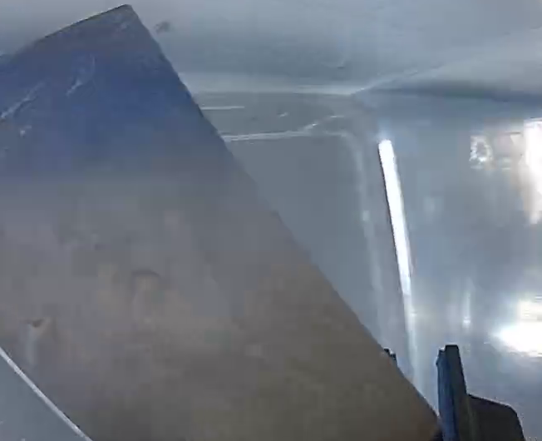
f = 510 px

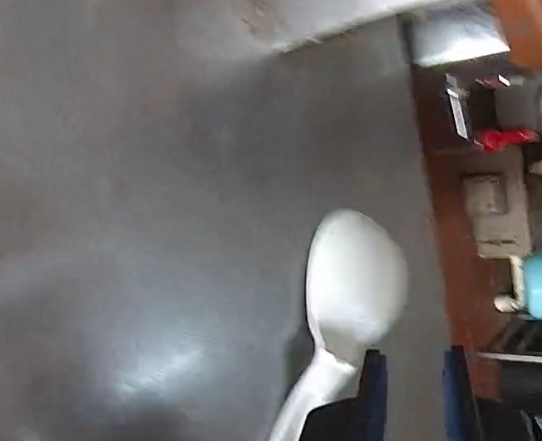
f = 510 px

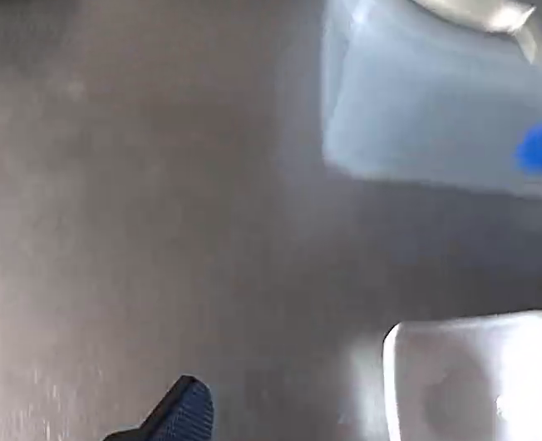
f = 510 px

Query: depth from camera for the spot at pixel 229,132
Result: 28.4cm
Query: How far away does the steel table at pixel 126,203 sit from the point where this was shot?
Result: 26.9cm
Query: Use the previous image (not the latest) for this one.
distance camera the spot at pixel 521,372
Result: 225.2cm
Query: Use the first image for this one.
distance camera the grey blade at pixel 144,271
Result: 7.3cm
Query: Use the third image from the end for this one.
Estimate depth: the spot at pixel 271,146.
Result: 22.4cm
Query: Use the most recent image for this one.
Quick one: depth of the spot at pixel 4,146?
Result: 27.5cm
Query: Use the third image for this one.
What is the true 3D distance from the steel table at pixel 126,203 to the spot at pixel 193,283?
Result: 5.6cm
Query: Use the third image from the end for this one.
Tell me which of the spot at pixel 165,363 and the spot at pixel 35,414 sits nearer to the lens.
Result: the spot at pixel 165,363
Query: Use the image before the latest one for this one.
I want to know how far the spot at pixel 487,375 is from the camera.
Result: 232.7cm
